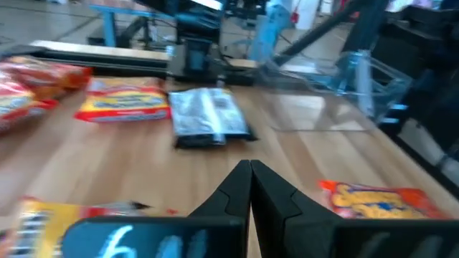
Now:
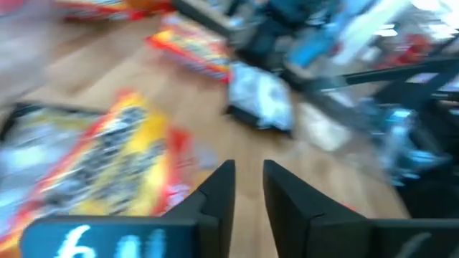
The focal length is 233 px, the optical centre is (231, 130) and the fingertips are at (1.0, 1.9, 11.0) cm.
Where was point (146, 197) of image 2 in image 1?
out of view
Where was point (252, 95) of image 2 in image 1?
[196, 117]
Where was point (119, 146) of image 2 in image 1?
out of view
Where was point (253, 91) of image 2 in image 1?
[197, 112]
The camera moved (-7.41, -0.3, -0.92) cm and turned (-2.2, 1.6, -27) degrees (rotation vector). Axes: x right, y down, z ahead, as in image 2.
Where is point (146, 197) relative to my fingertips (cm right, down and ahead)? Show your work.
Match in image 1: out of view, so can't triangulate
Estimated depth ≈ 12.4 cm
Right of the camera = (x - centre x) * depth / focal length = (146 - 231) * 12.4 / 233 = -4.5 cm
Down from the camera = (y - centre y) * depth / focal length = (197 - 130) * 12.4 / 233 = 3.6 cm
Offset = (right, down, depth) - fingertips = (-4.5, 3.6, 12.4) - (1.0, 1.9, 11.0) = (-5.5, 1.7, 1.4) cm
Between the fingers? no
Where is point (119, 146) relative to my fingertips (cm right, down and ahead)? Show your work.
Match in image 1: out of view, so can't triangulate
Estimated depth ≈ 13.9 cm
Right of the camera = (x - centre x) * depth / focal length = (119 - 231) * 13.9 / 233 = -6.7 cm
Down from the camera = (y - centre y) * depth / focal length = (146 - 130) * 13.9 / 233 = 1.0 cm
Offset = (right, down, depth) - fingertips = (-6.7, 1.0, 13.9) - (1.0, 1.9, 11.0) = (-7.7, -0.9, 2.9) cm
Between the fingers? no
